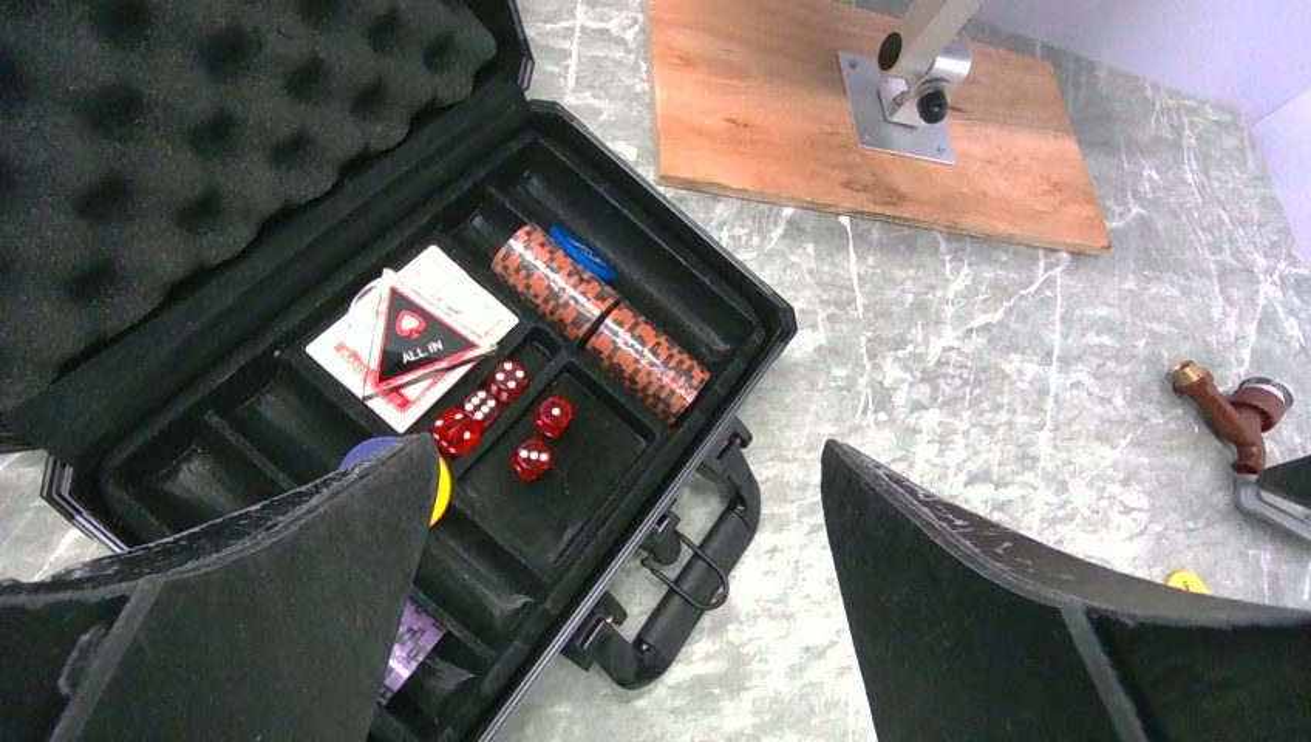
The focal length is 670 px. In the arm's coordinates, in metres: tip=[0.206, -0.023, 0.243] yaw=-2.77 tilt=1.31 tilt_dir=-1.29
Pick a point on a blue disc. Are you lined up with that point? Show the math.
Blue disc: at (580, 251)
Going straight down, the gripper lands at: (501, 569)
Gap right in the image ≈ 0.029 m
Gap up in the image ≈ 0.189 m
Image right, in the arm's axes = (cos(yaw), sin(yaw)) = (cos(-2.77), sin(-2.77)) = (-0.932, -0.363)
Image up, in the arm's axes = (-sin(yaw), cos(yaw)) = (0.363, -0.932)
Move = gap right · image right + gap up · image up = 0.029 · (-0.932, -0.363) + 0.189 · (0.363, -0.932) = (0.042, -0.187) m
Target = tip + move = (0.206, -0.023) + (0.042, -0.187) = (0.248, -0.210) m
Length of the move = √(0.042² + (-0.187)²) = 0.192 m
Lined up (within 0.02 m)? 0.192 ≥ 0.02, so no
